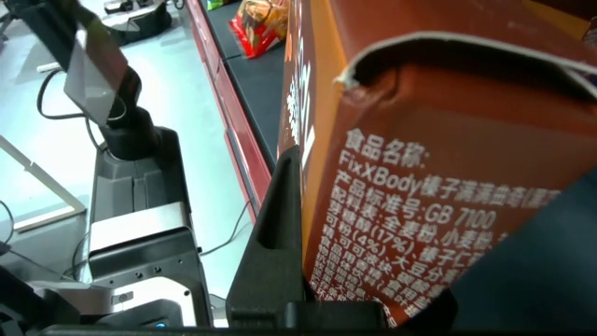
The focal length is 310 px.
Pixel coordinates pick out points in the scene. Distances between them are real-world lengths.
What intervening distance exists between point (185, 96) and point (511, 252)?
6.954 feet

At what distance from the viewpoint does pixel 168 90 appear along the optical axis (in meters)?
2.152

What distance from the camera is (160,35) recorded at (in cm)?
277.6

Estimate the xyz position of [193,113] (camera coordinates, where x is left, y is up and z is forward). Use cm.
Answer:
(66.6, 34.6, 193.2)

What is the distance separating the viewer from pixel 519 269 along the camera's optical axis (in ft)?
0.831

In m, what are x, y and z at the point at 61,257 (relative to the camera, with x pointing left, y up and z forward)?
(1.080, -0.407, 1.371)

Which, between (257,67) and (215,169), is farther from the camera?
(215,169)

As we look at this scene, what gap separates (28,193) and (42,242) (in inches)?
14.63

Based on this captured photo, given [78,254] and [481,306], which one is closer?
[481,306]

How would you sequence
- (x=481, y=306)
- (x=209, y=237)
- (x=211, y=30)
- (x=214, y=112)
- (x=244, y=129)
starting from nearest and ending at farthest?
(x=481, y=306), (x=244, y=129), (x=211, y=30), (x=209, y=237), (x=214, y=112)

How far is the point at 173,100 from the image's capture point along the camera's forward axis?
206.7 cm

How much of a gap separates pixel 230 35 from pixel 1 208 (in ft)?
5.785

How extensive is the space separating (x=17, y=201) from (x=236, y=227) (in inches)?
49.13

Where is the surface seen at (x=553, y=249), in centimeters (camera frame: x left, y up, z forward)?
(-22.2, -7.1, 26.2)

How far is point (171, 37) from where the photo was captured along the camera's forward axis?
271.5cm

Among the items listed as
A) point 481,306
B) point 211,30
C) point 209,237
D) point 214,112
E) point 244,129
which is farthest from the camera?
point 214,112

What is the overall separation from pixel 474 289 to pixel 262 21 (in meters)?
0.489

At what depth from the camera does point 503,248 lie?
266 mm

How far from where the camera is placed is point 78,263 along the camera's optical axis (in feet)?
4.366

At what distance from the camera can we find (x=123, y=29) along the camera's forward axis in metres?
2.654

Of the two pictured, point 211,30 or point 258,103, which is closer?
point 258,103

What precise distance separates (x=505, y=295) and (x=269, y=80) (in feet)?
1.316

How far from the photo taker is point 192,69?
2283 millimetres
